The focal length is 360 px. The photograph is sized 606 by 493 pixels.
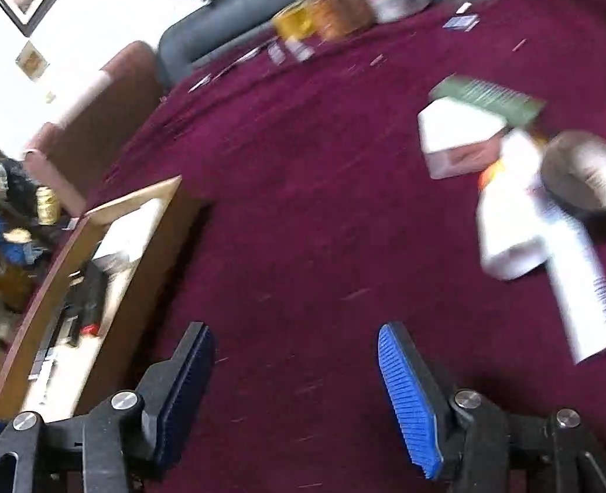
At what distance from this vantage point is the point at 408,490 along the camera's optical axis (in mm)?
117

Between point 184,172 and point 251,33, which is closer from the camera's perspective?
point 184,172

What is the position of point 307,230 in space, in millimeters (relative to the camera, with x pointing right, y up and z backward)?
(3, 11, -242)

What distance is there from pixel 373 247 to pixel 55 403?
32.1 cm

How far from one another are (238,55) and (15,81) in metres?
2.507

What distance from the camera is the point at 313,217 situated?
245 mm

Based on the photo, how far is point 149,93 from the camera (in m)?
1.597

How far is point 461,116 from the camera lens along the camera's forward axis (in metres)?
0.199

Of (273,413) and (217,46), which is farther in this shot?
(217,46)

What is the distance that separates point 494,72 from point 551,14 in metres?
0.134

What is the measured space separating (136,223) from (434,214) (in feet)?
0.898

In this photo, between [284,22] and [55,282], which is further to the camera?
[284,22]

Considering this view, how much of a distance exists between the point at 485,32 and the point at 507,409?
1.118 ft

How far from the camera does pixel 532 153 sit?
0.168 metres

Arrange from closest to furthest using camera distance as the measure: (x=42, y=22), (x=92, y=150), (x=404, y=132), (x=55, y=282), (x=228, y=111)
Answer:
(x=404, y=132) → (x=55, y=282) → (x=228, y=111) → (x=92, y=150) → (x=42, y=22)

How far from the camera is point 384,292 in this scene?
0.603 ft

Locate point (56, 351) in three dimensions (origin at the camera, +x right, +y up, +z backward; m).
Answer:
(-0.264, -0.115, -0.310)

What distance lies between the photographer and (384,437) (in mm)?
138

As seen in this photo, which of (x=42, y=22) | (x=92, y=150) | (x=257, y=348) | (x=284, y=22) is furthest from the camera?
(x=42, y=22)

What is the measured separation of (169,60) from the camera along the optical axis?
1.498 meters

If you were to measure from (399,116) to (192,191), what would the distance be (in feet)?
0.727

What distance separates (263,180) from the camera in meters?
0.307

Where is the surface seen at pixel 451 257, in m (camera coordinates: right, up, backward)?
(0.076, -0.006, -0.175)
